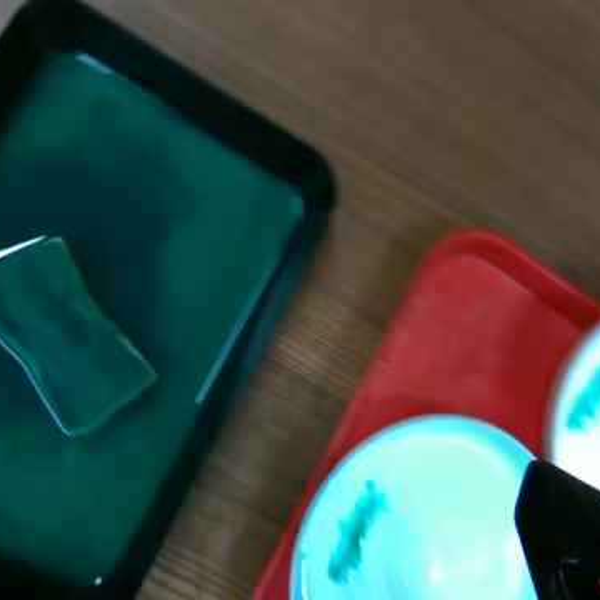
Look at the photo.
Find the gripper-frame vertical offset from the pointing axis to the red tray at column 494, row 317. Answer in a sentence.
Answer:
The up/down move of the end effector in its own frame that lines it up with the red tray at column 494, row 317 is 0.092 m down.
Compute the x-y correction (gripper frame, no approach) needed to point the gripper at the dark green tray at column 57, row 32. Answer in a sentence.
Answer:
The in-plane displacement from the gripper axis to the dark green tray at column 57, row 32 amounts to 0.100 m to the left and 0.075 m up.
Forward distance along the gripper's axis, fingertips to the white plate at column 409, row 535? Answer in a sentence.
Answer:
The white plate at column 409, row 535 is 0.158 m ahead.
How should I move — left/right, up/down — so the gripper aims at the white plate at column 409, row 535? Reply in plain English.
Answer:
0.096 m to the right and 0.196 m down in the gripper's own frame.
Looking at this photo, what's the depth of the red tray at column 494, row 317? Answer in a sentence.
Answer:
It's roughly 0.352 m from the lens.
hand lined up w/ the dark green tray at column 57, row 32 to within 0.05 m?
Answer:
No
